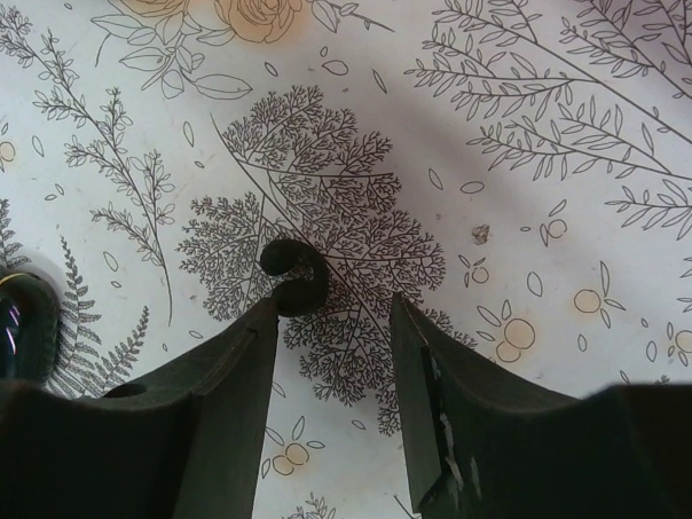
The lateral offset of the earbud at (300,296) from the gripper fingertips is 12 mm left.
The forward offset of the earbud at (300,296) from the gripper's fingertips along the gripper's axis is 10 mm.
